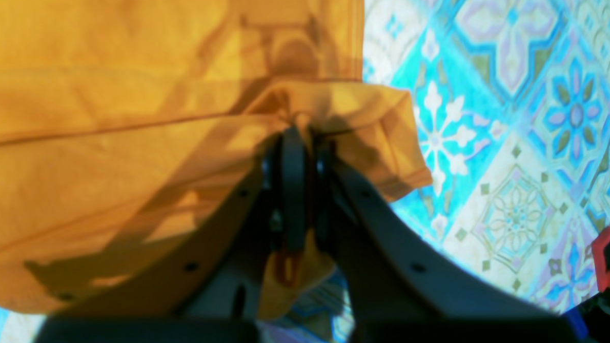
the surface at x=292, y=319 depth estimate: 15.0 cm
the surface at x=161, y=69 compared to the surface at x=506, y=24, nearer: the surface at x=161, y=69
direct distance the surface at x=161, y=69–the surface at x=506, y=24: 20.1 cm
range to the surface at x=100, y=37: 10.9 cm
